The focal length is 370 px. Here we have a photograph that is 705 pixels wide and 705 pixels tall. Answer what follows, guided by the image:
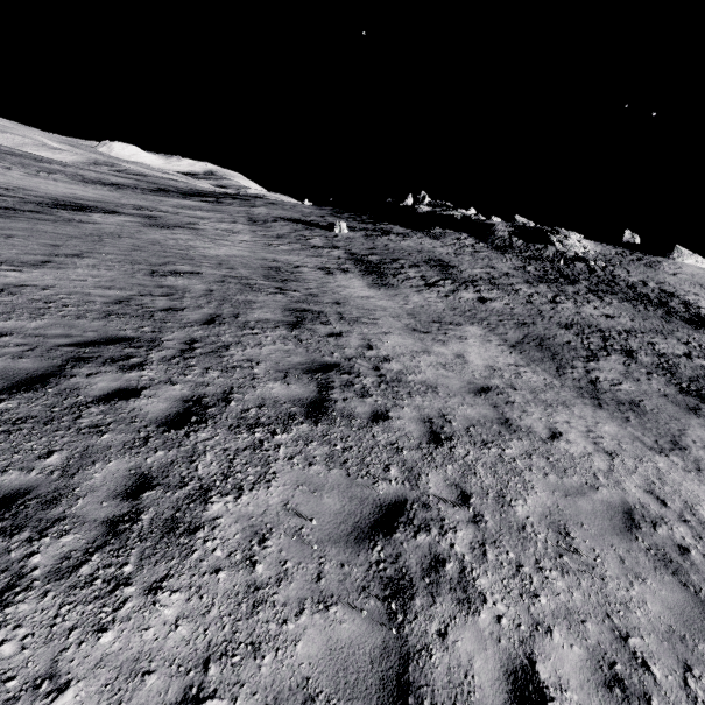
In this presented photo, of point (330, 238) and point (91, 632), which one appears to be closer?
point (91, 632)

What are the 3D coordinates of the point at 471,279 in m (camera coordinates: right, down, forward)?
(7.97, -4.92, 25.12)

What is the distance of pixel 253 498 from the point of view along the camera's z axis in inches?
168

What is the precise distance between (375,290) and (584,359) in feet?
30.5

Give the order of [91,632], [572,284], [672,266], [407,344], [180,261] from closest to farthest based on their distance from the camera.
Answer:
[91,632] → [407,344] → [180,261] → [572,284] → [672,266]

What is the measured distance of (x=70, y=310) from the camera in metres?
7.68

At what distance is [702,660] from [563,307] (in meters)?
21.2

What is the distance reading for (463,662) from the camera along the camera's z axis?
323 cm

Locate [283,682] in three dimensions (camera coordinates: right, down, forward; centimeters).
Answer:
(-52, 247, 276)

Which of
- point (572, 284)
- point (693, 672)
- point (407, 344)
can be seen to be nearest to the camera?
point (693, 672)

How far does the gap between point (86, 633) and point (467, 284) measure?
23465mm

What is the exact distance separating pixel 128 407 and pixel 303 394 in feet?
9.02

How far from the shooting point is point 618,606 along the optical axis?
4200 mm

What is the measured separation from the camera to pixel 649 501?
6.44 meters

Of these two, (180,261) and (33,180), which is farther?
(33,180)

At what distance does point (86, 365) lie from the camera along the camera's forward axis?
5914mm

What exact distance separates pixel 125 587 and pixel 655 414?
44.8 ft

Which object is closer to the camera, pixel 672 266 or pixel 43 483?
pixel 43 483

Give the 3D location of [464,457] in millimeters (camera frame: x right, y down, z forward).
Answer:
(1860, 1743, 6195)

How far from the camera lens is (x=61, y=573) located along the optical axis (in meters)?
2.99

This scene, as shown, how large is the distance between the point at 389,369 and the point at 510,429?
2.96m

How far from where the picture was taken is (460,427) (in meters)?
7.17

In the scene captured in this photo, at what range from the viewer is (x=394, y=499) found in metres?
4.86
